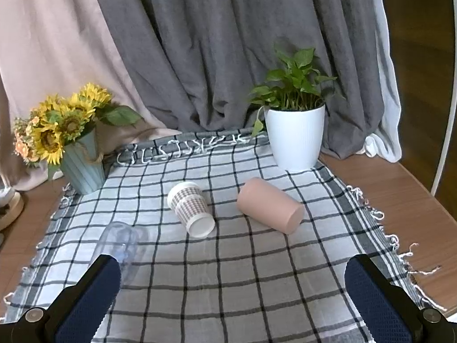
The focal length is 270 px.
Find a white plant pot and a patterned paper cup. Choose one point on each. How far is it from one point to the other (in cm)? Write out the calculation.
White plant pot: at (293, 132), depth ~ 56.3 cm
Patterned paper cup: at (184, 198), depth ~ 49.4 cm
Difference across the image ~ 25.4 cm
Depth difference = 56.3 - 49.4 = 6.9 cm
Total distance = sqrt(difference across the image**2 + depth difference**2) = sqrt(25.4**2 + 6.9**2) = 26.3 cm
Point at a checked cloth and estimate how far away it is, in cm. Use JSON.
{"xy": [246, 311], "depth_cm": 35.0}
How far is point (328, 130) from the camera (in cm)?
66.8
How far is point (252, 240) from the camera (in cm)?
46.6
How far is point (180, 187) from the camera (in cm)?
51.0
